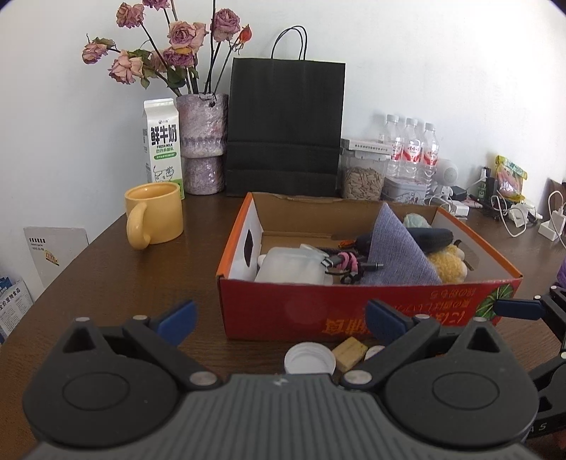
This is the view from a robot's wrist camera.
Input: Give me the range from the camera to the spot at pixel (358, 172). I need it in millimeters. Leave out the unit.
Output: 583
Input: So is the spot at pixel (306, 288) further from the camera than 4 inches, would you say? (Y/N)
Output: Y
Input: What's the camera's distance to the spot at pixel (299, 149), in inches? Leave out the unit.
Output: 22.2
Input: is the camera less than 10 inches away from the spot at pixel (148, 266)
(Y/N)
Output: N
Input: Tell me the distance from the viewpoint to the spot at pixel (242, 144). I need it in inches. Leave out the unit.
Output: 22.0
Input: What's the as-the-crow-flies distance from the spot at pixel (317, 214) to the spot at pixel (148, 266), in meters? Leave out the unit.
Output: 0.262
